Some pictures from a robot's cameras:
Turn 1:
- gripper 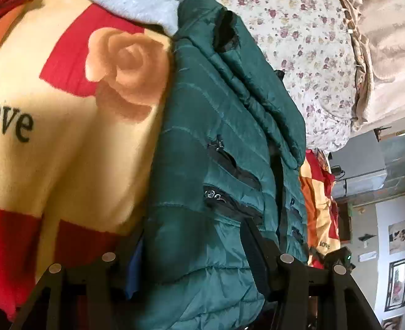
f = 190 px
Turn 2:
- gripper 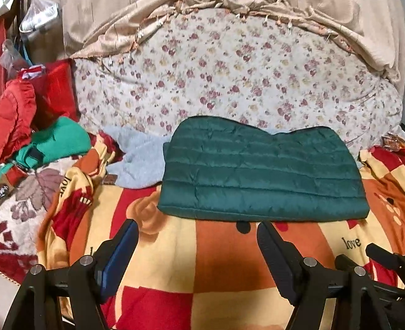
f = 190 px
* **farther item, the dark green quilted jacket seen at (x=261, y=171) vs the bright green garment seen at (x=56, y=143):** bright green garment
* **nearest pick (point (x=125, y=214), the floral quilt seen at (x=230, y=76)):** point (x=125, y=214)
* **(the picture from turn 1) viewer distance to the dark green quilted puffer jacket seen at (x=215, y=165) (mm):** 160
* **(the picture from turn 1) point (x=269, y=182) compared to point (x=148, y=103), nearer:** point (x=148, y=103)
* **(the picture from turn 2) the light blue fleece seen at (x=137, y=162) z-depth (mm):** 513
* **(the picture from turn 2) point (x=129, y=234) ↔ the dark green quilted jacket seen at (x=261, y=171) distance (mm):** 287
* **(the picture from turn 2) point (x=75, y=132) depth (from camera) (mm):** 500
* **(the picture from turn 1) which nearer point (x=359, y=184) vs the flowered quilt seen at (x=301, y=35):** flowered quilt seen at (x=301, y=35)
